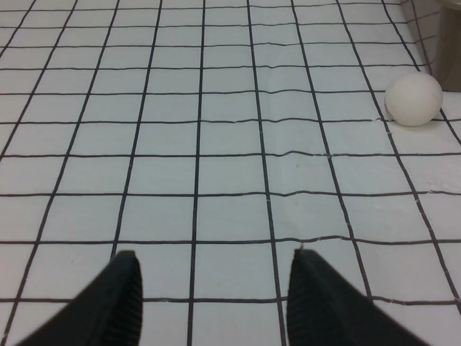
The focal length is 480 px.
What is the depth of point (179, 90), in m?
0.416
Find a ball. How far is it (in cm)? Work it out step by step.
Pixel: (414, 94)
Opposite edges: (395, 80), (432, 118)
Span in the image = sqrt((432 - 395)**2 + (118 - 80)**2) = 53 px
Actual span ~ 4.0 cm
Distance from the camera = focal length * actual span / span in the image = 480 * 4.0 / 53 = 36.2 cm
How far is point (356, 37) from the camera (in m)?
0.478
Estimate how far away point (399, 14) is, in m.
0.514
